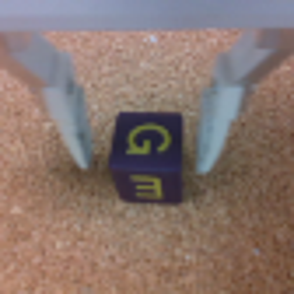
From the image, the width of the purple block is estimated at 3.2 centimeters.
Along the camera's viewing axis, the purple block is 16.5 centimeters out.
